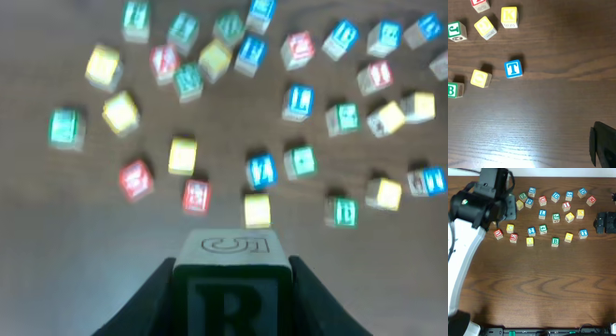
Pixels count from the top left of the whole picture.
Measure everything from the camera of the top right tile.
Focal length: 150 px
Query: Which way must you shift to be aligned with the yellow cube at column 480, row 77: left or right? Return JSON.
Result: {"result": "left"}
Query: Robot, how far forward along the tool axis is the yellow cube at column 480, row 77 from your fingertips (meters)? Return JSON.
Result: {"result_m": 0.20}
